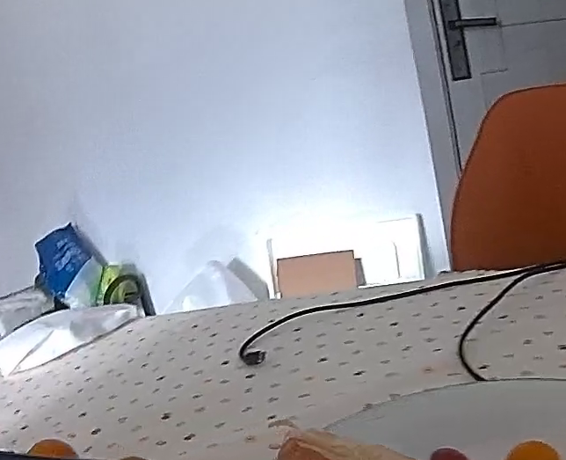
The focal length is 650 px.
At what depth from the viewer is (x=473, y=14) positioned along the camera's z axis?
5.367ft

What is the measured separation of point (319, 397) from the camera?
420 mm

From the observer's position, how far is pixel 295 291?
1.937 m

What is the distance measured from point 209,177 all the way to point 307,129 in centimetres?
34.2

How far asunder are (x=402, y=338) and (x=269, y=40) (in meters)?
1.497

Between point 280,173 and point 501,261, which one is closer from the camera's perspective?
point 501,261

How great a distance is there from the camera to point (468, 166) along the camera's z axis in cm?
74.8

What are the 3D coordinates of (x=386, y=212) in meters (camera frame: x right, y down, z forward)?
(0.290, -0.051, 1.847)

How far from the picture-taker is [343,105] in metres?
1.813

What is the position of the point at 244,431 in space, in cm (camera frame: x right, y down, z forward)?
(-2.6, 12.5, 39.9)

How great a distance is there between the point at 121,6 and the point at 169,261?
0.835 m

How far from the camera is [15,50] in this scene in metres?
2.104

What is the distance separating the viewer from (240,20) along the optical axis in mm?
1848

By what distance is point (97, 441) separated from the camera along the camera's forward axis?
0.440 m

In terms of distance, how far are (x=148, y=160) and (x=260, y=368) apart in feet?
5.397

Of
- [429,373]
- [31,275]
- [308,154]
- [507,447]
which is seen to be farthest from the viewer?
[31,275]

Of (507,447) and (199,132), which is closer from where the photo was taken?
(507,447)
